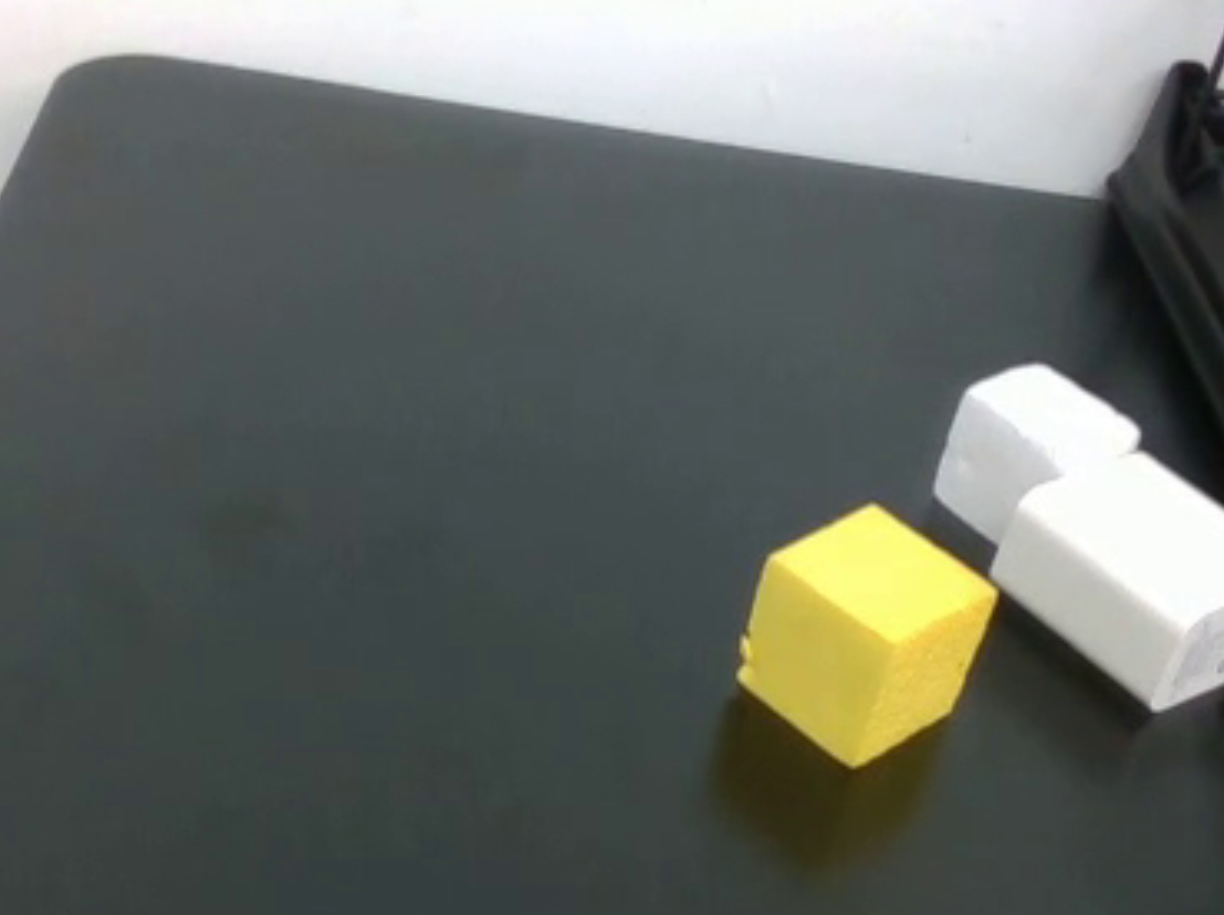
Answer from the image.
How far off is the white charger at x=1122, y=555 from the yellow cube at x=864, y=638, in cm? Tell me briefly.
Approximately 8 cm.

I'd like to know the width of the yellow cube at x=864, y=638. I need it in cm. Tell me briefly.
Approximately 5 cm.

